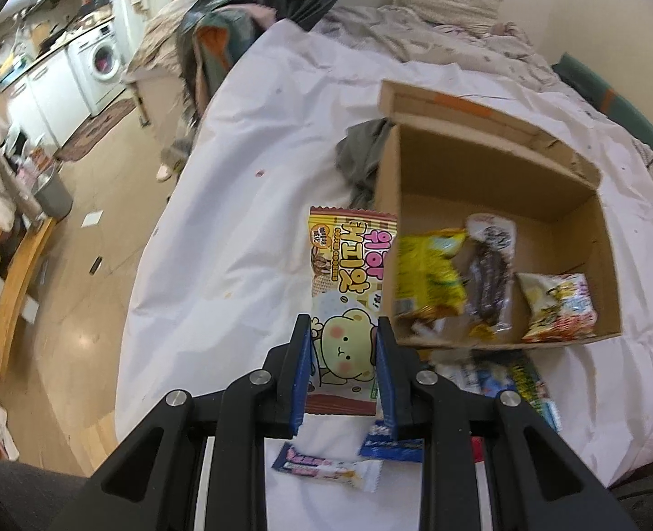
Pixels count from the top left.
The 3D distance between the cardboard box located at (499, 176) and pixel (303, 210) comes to 9.1in.
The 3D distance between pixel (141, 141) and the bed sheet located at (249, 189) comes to 58.1in.
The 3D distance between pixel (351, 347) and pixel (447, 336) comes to 7.3in.
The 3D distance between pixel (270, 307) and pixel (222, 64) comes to 16.6in.
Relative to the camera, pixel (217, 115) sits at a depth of 13.5in.
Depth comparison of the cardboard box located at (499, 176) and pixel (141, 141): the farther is pixel (141, 141).
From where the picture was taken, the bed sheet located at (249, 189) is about 13.4in away.
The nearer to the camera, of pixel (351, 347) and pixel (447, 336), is pixel (351, 347).
